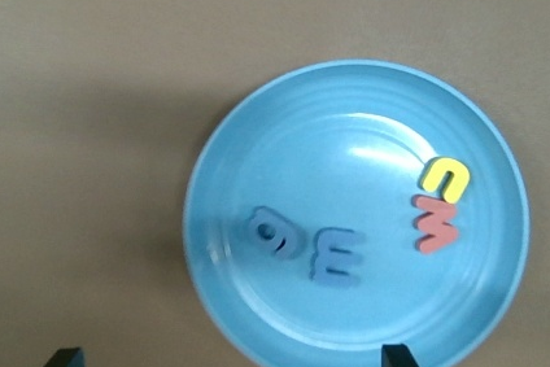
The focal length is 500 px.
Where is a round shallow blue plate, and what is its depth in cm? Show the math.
Pixel: (358, 213)
Endpoints: (190, 270), (520, 180)
Size in pixels = sqrt((520 - 190)**2 + (270 - 180)**2) = 342 px
Actual size ~ 19.3 cm
Depth = focal length * actual size / size in pixels = 500 * 19.3 / 342 = 28.2 cm
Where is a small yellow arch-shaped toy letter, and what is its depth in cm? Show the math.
Pixel: (441, 166)
Endpoints: (427, 167), (465, 187)
Size in pixels = sqrt((465 - 427)**2 + (187 - 167)**2) = 43 px
Actual size ~ 2.4 cm
Depth = focal length * actual size / size in pixels = 500 * 2.4 / 43 = 27.9 cm
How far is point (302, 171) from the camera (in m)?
0.303
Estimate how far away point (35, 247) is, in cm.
33.1
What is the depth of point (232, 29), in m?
0.302
